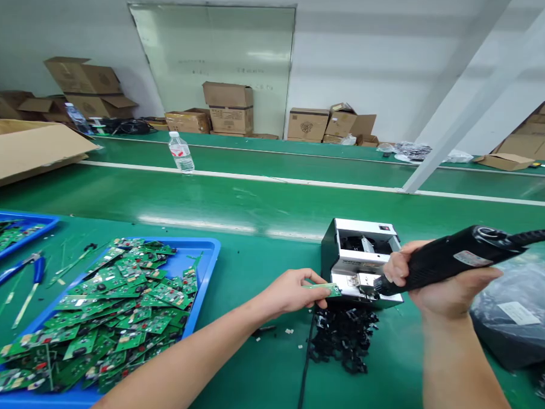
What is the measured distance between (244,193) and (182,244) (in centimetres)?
33.6

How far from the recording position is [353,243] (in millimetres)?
464

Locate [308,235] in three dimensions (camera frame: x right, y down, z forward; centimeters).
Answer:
(10.9, 12.2, 55.9)

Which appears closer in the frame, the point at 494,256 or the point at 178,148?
the point at 494,256

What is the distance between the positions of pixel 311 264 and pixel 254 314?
237 millimetres

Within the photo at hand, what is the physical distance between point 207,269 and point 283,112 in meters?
3.23

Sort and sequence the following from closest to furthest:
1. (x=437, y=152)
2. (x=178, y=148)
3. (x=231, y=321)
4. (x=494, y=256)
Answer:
(x=494, y=256)
(x=231, y=321)
(x=437, y=152)
(x=178, y=148)

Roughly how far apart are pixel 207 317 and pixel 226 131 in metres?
2.88

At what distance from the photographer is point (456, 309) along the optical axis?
19.0 centimetres

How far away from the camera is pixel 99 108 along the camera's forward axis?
9.018 ft

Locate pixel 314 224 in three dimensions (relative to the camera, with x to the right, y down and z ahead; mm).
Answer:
(137, 86, 613)

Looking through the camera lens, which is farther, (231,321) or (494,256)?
(231,321)

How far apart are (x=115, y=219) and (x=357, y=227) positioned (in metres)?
0.70

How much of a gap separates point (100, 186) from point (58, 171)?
13.69 inches

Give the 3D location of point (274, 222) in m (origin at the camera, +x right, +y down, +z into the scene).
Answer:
(0.010, 0.077, 0.611)

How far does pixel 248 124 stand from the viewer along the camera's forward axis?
8.847 feet

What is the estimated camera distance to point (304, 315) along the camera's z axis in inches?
14.72

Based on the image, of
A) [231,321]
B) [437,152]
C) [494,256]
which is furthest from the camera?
[437,152]

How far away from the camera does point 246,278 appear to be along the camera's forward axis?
1.417 ft

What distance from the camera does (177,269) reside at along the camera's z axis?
444mm

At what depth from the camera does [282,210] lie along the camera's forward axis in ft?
2.16

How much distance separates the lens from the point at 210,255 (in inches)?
17.77
